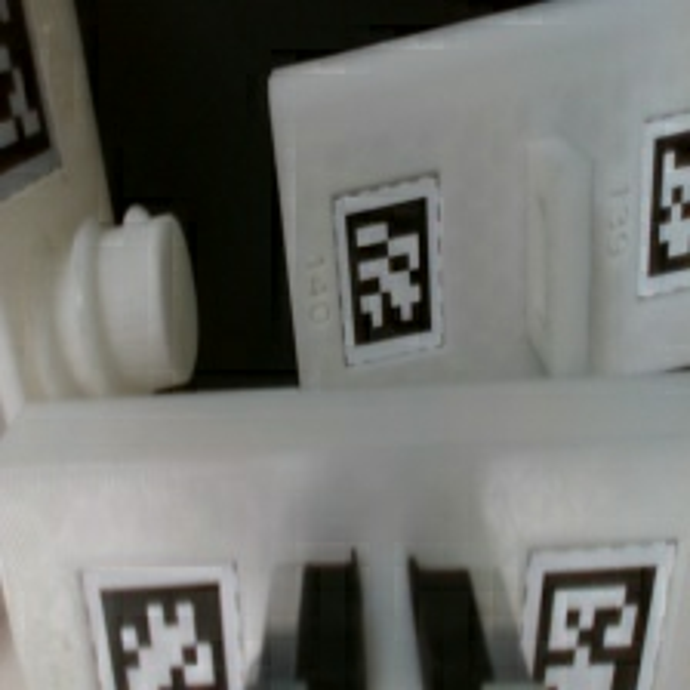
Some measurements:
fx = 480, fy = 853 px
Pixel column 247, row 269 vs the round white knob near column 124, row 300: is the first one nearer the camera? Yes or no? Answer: no
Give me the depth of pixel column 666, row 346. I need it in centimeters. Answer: 13cm, roughly.
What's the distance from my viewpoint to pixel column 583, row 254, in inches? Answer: 4in from the camera.
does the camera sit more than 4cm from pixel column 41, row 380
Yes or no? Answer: yes
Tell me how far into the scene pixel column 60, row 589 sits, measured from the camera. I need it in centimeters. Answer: About 7cm from the camera.
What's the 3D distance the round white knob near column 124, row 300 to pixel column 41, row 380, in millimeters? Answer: Close to 16mm.
